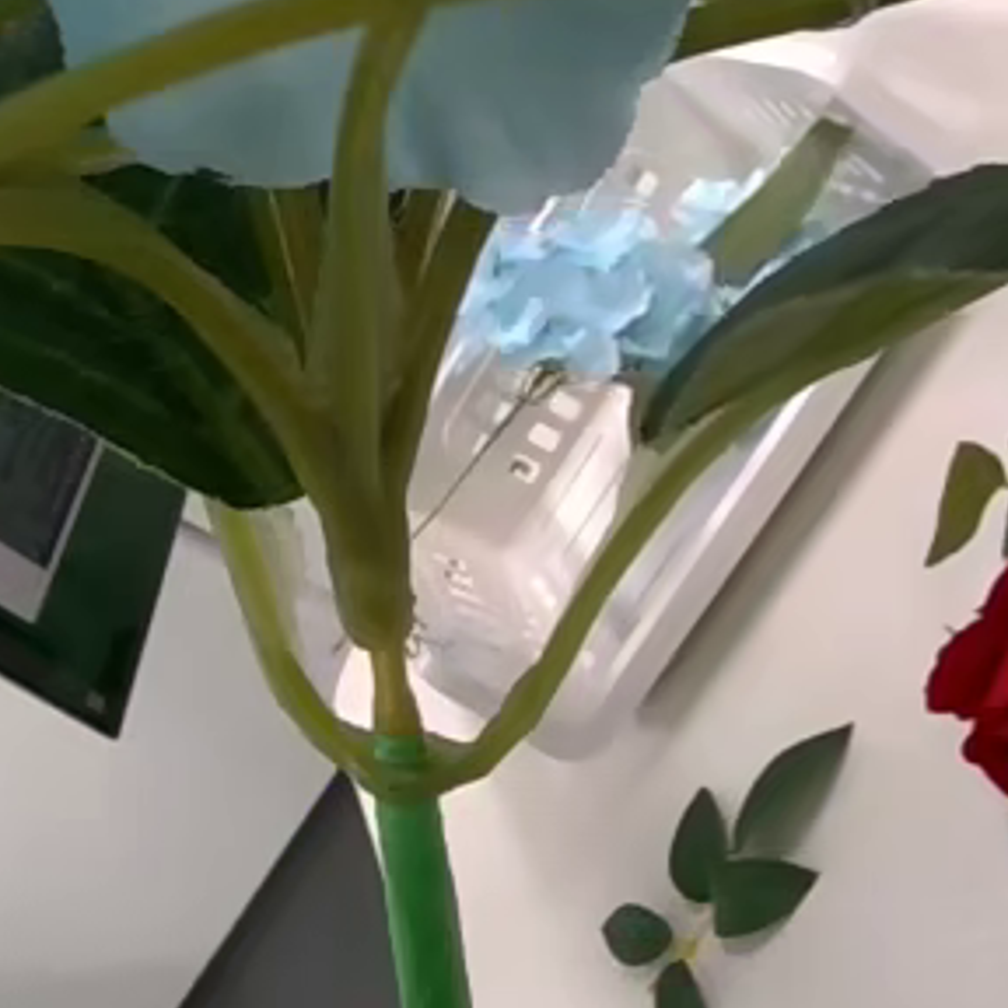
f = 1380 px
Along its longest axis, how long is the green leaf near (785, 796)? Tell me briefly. End to end, the green leaf near (785, 796) spans about 0.062 meters.
